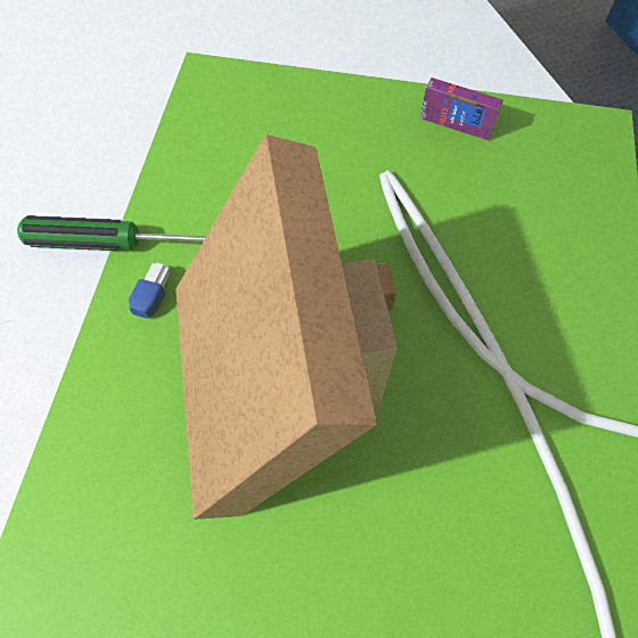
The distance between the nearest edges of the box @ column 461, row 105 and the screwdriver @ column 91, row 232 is 17 centimetres.
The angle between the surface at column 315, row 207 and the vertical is 63 degrees.
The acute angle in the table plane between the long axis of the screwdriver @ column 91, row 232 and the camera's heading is 90 degrees.
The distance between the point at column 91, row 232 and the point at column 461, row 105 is 28 centimetres.
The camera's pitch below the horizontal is 62 degrees.
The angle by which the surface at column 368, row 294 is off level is 0 degrees.
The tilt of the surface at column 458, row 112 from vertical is 0 degrees.
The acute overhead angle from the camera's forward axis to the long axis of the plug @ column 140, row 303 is 15 degrees.
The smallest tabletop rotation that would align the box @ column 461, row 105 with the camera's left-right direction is 23 degrees.
